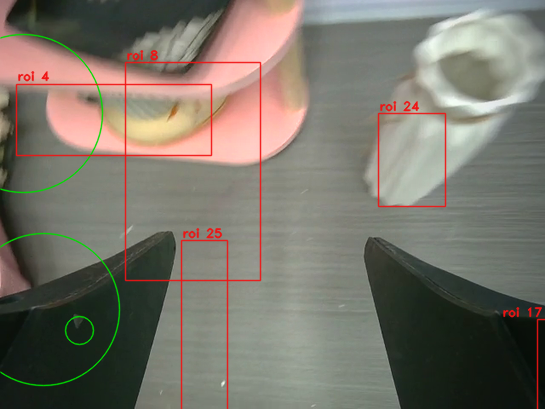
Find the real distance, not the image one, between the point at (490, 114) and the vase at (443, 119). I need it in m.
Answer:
Roughly 0.027 metres.
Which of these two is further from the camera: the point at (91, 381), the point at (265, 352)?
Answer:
The farther one is the point at (265, 352).
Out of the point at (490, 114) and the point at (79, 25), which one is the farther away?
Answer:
the point at (79, 25)
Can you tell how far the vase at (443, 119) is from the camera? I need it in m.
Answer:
Its depth is about 0.225 metres.
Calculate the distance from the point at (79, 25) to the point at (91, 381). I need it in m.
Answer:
About 0.315 metres.
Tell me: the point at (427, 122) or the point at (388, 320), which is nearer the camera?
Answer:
Going with the point at (388, 320).
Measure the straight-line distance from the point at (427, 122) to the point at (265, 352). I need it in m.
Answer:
About 0.316 metres, straight-line.
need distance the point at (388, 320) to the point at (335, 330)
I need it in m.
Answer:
Best guess: 0.303 metres.
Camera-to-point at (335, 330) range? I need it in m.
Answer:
It's about 0.400 metres away.
